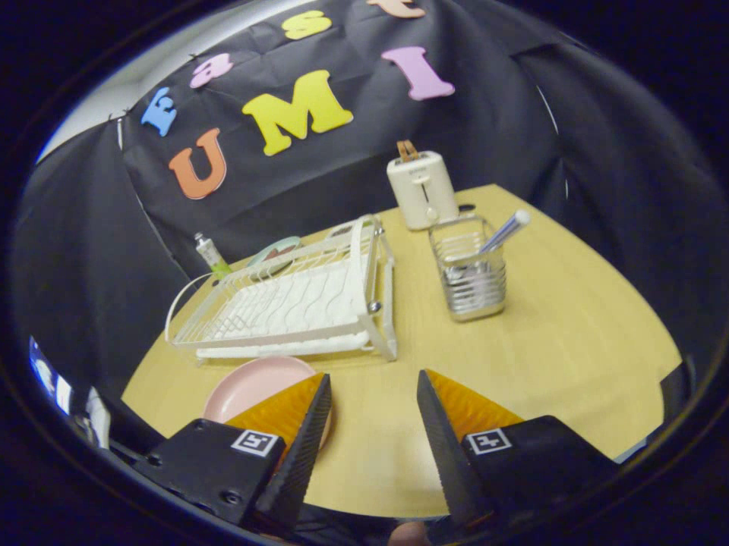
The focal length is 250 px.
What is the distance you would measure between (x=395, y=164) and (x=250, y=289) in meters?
0.464

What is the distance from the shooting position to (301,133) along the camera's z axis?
66.7cm

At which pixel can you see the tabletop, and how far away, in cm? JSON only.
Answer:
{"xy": [567, 356], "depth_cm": 16.0}

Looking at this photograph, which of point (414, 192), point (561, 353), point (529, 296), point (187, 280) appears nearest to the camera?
point (561, 353)

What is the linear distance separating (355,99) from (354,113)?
0.060 m

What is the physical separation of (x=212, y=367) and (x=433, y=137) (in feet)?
2.949

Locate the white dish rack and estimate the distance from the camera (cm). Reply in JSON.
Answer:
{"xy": [293, 303], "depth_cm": 43.4}

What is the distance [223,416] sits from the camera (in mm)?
229

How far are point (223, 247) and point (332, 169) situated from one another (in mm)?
620

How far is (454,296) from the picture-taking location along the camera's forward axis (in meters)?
0.245

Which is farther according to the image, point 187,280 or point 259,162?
point 187,280

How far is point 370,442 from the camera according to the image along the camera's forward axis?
0.548ft

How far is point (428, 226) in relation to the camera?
502 mm

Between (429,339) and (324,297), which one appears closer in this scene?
(429,339)

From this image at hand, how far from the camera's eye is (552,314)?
213 millimetres

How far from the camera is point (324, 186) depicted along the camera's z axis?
78.3 cm

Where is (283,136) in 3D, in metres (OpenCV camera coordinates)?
(-0.282, -0.534, 0.676)

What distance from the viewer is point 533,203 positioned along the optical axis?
28.40 inches

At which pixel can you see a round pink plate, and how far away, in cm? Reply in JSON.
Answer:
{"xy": [252, 387], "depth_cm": 26.9}

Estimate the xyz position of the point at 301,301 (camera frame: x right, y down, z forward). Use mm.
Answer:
(-116, 59, 433)
